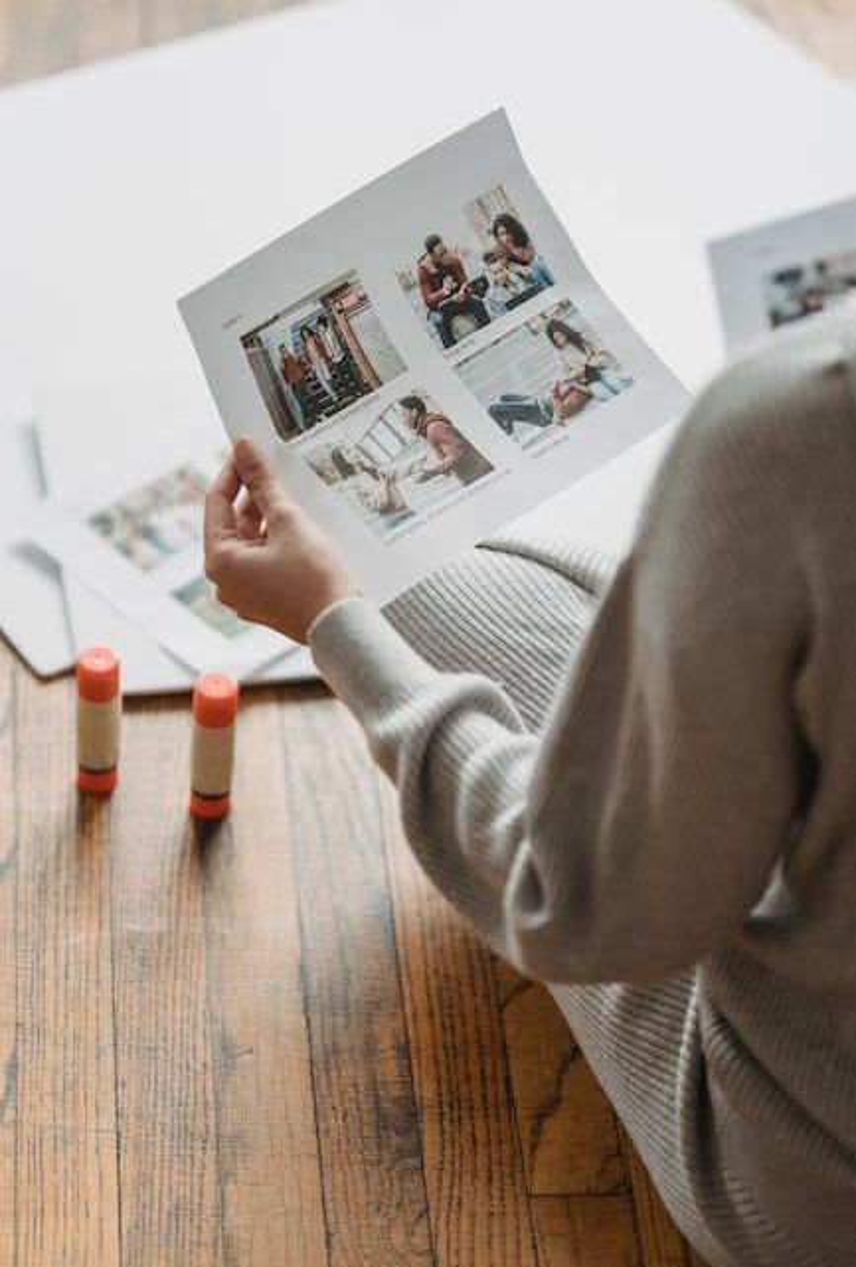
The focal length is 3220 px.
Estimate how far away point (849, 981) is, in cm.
152.0
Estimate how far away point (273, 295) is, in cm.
183.2
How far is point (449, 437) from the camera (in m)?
1.840
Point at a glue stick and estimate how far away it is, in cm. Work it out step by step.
Position in the image: (97, 720)
Opposite edges: (97, 647), (97, 791)
Span in the image = 791 - 647 = 144 px
True span ≈ 9.3 cm
Depth = focal length * true span / span in the image = 3220 * 9.3 / 144 = 208.0 cm
